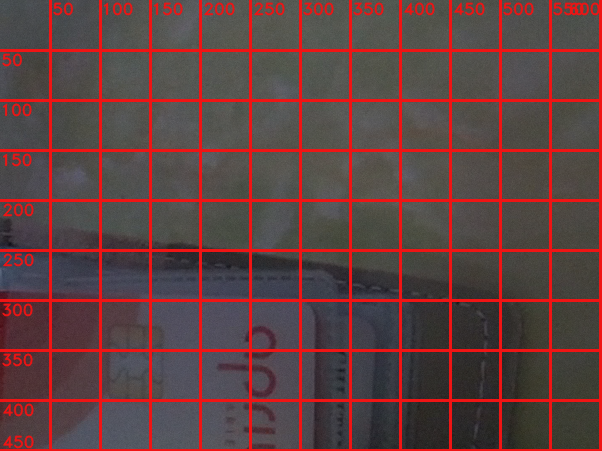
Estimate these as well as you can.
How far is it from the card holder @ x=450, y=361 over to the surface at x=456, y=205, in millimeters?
Roughly 22 mm.
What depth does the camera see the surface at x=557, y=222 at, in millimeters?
Roughly 83 mm.
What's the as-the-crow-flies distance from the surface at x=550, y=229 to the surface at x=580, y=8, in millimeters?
Roughly 28 mm.
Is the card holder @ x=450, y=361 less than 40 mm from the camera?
No.
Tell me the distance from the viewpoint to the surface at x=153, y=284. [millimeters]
Roughly 98 mm.
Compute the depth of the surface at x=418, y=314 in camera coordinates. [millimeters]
Roughly 97 mm.
